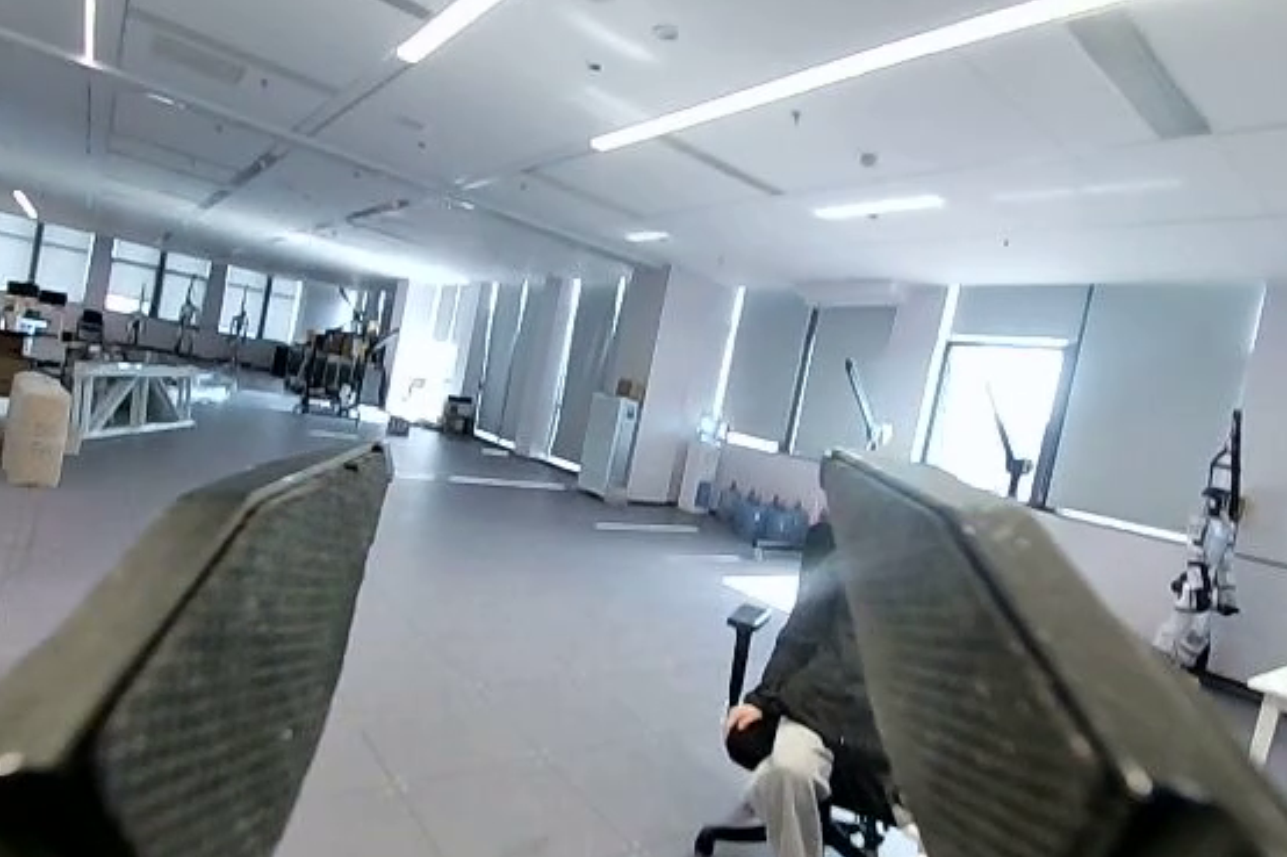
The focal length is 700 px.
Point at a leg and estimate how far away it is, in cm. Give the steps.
Pixel: (791, 783)
Endpoints: (757, 809), (819, 813)
Size in pixels = √((819 − 757)² + (813 − 809)²) = 62 px
Real size ≈ 11.6 cm
Depth = focal length × real size / size in pixels = 700 × 11.6 / 62 = 131.0 cm
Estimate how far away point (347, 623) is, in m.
0.089
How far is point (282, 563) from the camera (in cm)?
7.1
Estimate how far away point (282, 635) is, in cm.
7.2
